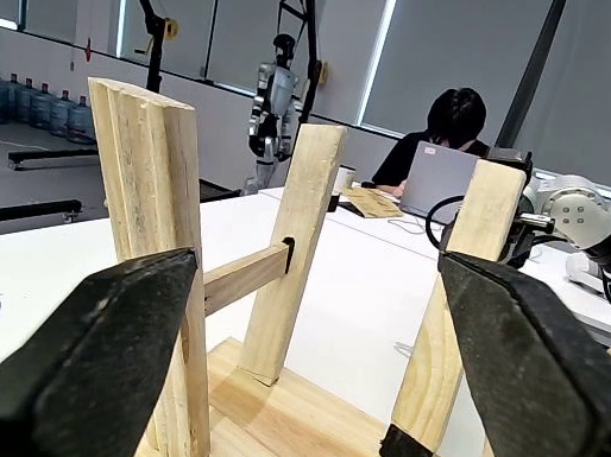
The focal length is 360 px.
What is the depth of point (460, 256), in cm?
9.0
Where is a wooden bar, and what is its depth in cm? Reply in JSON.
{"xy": [309, 183], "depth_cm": 27.6}
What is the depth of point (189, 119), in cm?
14.5
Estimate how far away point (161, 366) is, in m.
0.080
